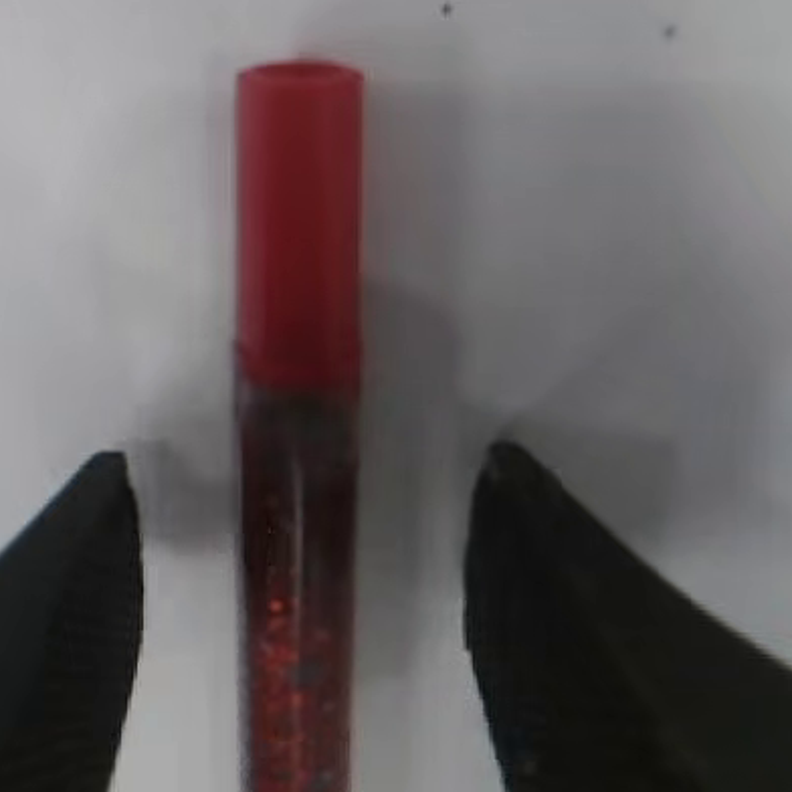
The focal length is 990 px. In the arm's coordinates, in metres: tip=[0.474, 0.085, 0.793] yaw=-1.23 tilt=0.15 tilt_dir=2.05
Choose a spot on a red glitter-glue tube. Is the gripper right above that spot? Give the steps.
Red glitter-glue tube: at (300, 429)
Spot straight below the gripper: (298, 477)
Error right in the image ~ 0.001 m
Error up in the image ~ 0.015 m
Image right, in the arm's axes = (cos(yaw), sin(yaw)) = (cos(-1.23), sin(-1.23)) = (0.334, -0.942)
Image up, in the arm's axes = (-sin(yaw), cos(yaw)) = (0.942, 0.334)
Move = error right * image right + error up * image up = 0.001 * (0.334, -0.942) + 0.015 * (0.942, 0.334) = (0.014, 0.004) m
New position = tip + move = (0.474, 0.085) + (0.014, 0.004) = (0.488, 0.089) m
Distance to move = sqrt(0.014**2 + 0.004**2) = 0.015 m
Lined up (within 0.02 m)? 0.015 < 0.02, so yes
